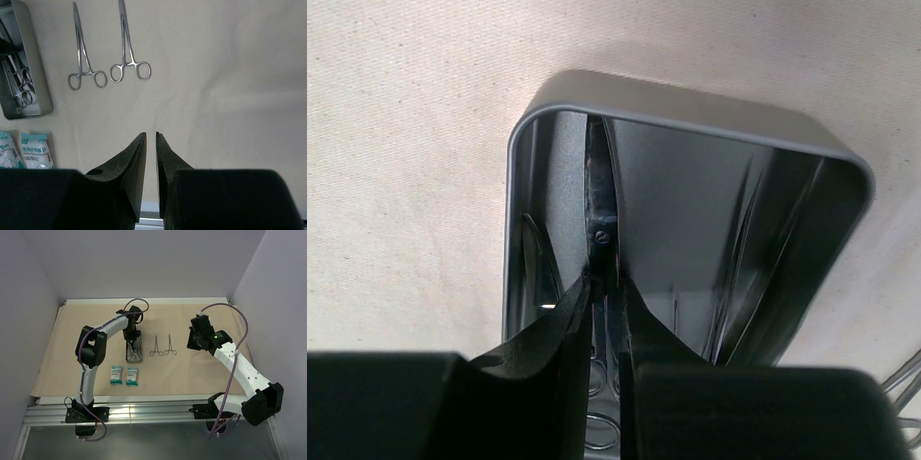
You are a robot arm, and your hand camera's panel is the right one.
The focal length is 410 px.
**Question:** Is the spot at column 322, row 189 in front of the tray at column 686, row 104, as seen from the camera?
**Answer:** no

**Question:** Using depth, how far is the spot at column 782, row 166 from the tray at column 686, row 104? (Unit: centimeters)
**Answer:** 4.0

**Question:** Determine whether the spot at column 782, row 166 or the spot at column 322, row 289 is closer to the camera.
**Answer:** spot at column 782, row 166

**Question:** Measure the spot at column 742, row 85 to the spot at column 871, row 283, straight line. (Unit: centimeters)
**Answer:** 9.3

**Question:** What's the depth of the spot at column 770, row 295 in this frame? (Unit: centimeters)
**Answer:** 14.6

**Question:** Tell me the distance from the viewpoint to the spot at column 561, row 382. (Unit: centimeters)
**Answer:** 7.5

